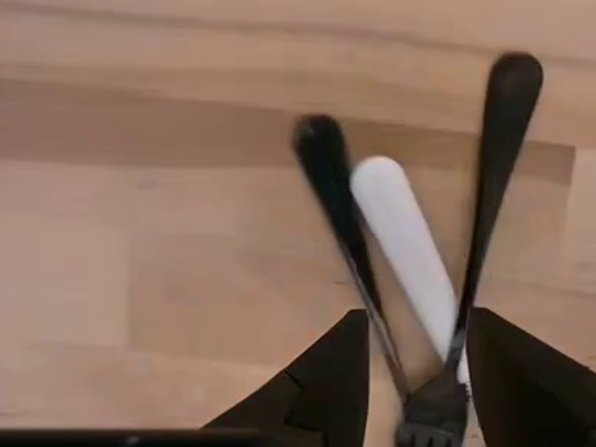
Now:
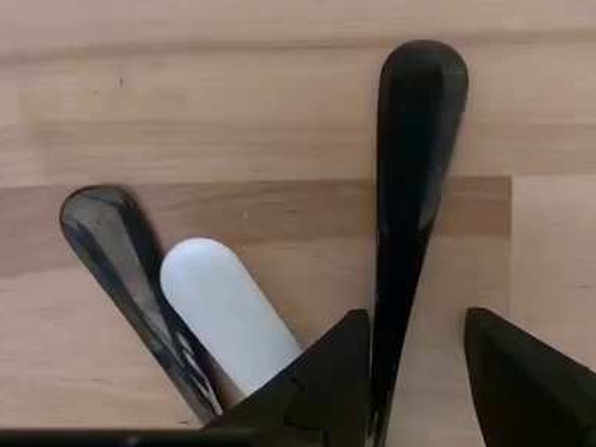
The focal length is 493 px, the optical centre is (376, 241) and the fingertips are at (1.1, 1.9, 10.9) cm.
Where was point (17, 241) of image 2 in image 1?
[255, 143]
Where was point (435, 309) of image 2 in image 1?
[515, 220]
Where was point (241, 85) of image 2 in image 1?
[416, 64]
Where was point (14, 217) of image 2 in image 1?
[257, 127]
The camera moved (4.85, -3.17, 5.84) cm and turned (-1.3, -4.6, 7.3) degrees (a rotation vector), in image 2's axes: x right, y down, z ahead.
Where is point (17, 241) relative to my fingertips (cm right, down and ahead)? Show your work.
Match in image 1: (255, 143)
Lens distortion: small
With the camera's turn undone = (255, 143) rotated by (1.3, 4.6, -7.3) degrees = (284, 147)
Parallax in x = 284 - 17 = 267 px
Pixels from centre = 284 - 376 = -92 px
Depth = (focal length * move right - pixels from centre * move ahead) / parallax = (493 * 4.85 - (-92) * 5.84) / 267 = (2391.05 - (-537.28)) / 267 = 2928.33 / 267 = 11.0 cm
Right of the camera = (x - centre x) * depth / focal length = (17 - 376) * 11.0 / 493 = -8.0 cm
Down from the camera = (y - centre y) * depth / focal length = (241 - 241) * 11.0 / 493 = 0.0 cm
From the fingertips = (right, down, depth) - fingertips = (-8.0, 0.0, 11.0) - (1.1, 1.9, 10.9) = (-9.1, -1.9, 0.1) cm
Is that point where the fingertips would close? no
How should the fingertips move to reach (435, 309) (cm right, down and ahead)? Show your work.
Match in image 1: (515, 220)
Lens distortion: small
With the camera's turn undone = (515, 220) rotated by (1.3, 4.6, -7.3) degrees = (554, 188)
Parallax in y = 188 - 309 = -121 px
Pixels from centre = 188 - 241 = -53 px
Depth = (focal length * move down - pixels from centre * move ahead) / parallax = (493 * (-3.17) - (-53) * 5.84) / (-121) = (-1562.81 - (-309.52)) / (-121) = -1253.29 / (-121) = 10.4 cm
Right of the camera = (x - centre x) * depth / focal length = (435 - 376) * 10.4 / 493 = 1.2 cm
Down from the camera = (y - centre y) * depth / focal length = (309 - 241) * 10.4 / 493 = 1.4 cm
From the fingertips = (right, down, depth) - fingertips = (1.2, 1.4, 10.4) - (1.1, 1.9, 10.9) = (0.1, -0.5, -0.5) cm
Is that point where the fingertips would close? yes
